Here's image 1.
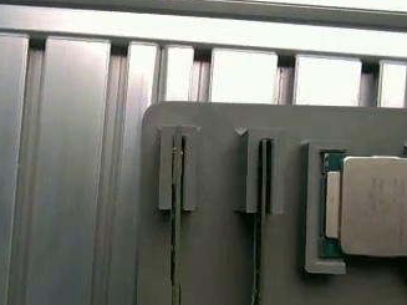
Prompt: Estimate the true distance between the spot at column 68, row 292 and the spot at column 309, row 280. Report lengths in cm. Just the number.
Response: 11.2

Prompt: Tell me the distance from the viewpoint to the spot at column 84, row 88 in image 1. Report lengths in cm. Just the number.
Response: 23.3

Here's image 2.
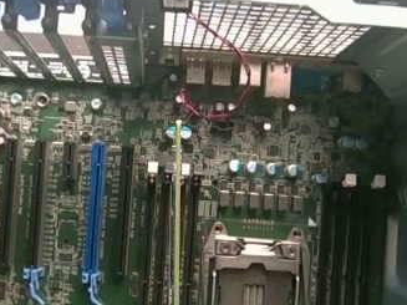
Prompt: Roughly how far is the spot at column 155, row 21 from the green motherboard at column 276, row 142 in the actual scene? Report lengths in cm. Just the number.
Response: 13.1

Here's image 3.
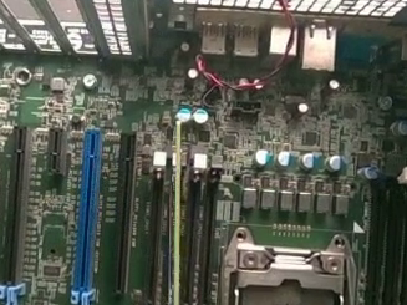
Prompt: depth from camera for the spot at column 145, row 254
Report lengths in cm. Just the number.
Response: 27.6

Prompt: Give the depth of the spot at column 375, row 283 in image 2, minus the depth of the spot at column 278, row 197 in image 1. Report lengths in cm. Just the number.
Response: 15.1

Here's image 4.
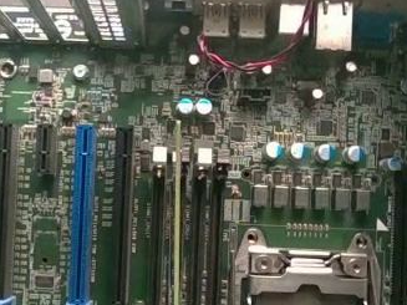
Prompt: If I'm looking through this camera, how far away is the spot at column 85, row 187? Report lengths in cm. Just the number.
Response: 24.3

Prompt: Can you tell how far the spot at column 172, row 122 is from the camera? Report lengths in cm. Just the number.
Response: 25.9

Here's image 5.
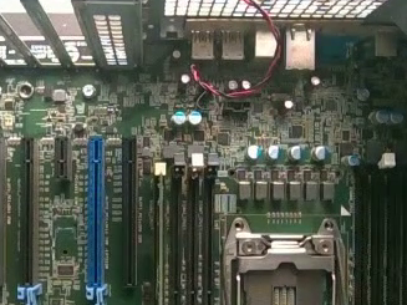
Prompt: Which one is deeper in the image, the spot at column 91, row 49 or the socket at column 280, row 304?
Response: socket at column 280, row 304

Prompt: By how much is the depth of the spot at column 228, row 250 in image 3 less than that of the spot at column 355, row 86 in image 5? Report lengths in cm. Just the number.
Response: 4.4

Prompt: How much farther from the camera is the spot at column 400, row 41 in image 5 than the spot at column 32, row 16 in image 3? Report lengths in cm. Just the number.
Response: 8.3

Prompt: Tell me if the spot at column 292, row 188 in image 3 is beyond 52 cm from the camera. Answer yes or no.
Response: no

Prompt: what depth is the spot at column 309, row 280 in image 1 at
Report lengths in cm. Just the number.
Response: 22.4

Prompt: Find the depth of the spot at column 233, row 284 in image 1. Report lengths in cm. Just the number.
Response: 22.2

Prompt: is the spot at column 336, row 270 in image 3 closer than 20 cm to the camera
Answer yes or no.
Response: no

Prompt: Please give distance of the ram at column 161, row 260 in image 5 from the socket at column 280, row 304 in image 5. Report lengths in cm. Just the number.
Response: 7.9

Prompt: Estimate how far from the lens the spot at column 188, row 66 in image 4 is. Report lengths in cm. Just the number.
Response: 26.0

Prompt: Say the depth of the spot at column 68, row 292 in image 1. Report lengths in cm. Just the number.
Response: 22.2

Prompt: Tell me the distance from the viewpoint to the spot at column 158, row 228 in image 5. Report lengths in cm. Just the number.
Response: 29.7

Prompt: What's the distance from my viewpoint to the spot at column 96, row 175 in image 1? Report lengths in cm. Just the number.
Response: 22.9

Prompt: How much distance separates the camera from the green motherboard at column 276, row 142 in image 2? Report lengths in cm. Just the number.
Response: 36.1

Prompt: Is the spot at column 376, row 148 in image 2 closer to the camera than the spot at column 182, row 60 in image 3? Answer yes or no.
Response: no

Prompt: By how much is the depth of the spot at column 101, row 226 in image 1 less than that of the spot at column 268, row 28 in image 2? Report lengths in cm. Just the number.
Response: 5.7

